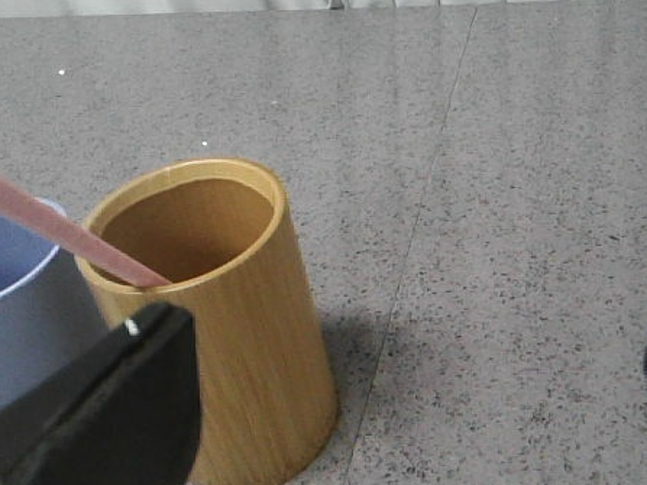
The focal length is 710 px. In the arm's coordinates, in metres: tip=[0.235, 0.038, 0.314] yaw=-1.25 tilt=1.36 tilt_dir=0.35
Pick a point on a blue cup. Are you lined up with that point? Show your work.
Blue cup: at (20, 310)
Where the gripper would land, going straight down: below the picture
Gap right in the picture ≈ -0.182 m
Gap up in the picture ≈ 0.138 m
Picture right, in the arm's axes = (cos(yaw), sin(yaw)) = (cos(-1.25), sin(-1.25)) = (0.315, -0.949)
Picture up, in the arm's axes = (-sin(yaw), cos(yaw)) = (0.949, 0.315)
Move = gap right · picture right + gap up · picture up = -0.182 · (0.315, -0.949) + 0.138 · (0.949, 0.315) = (0.074, 0.216) m
Goal = tip + move = (0.235, 0.038) + (0.074, 0.216) = (0.309, 0.254) m
Distance to move = √(0.074² + 0.216²) = 0.228 m
Lined up (within 0.02 m)? 0.228 ≥ 0.02, so no
